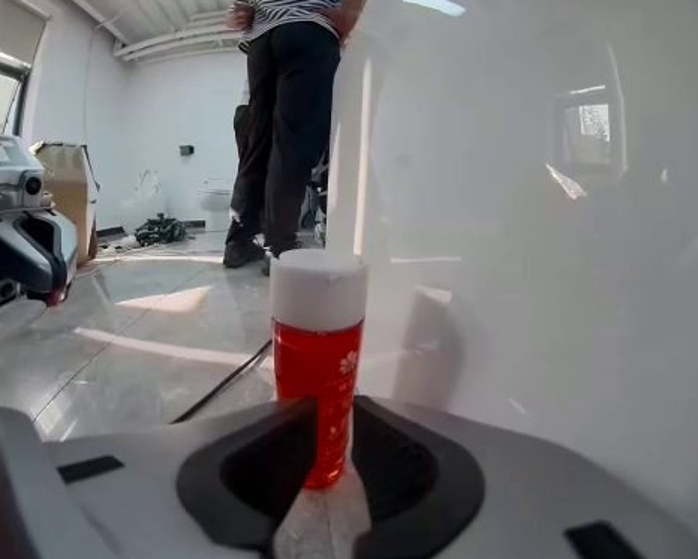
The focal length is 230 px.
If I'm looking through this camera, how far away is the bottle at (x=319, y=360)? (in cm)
11.6 cm
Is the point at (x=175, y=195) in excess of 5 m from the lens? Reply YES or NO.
NO
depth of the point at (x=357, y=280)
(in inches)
4.4 in
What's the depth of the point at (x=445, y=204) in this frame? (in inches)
5.5 in
